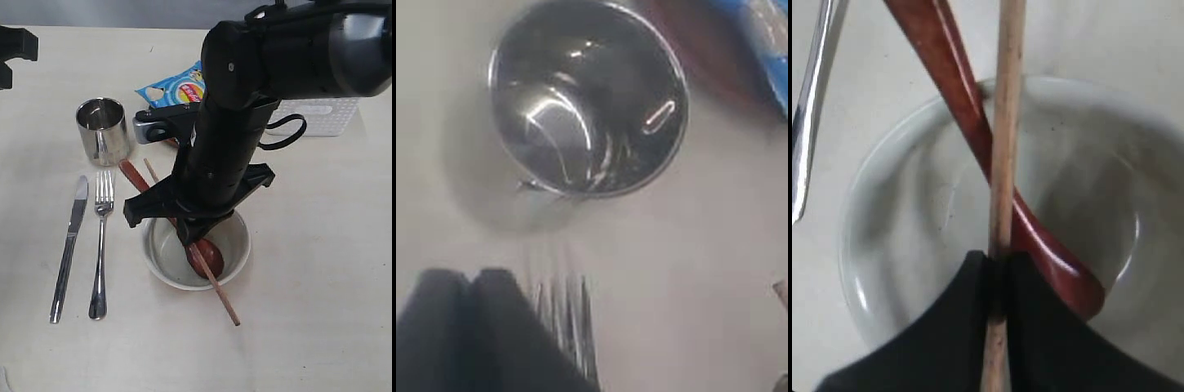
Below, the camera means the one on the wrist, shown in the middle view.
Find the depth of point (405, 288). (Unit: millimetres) Around 315 millimetres
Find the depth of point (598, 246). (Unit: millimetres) Around 345 millimetres
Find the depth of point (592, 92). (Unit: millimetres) Around 319 millimetres
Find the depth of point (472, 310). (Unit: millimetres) Around 100 millimetres
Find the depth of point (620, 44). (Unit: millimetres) Around 291 millimetres
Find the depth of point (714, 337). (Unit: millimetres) Around 354 millimetres
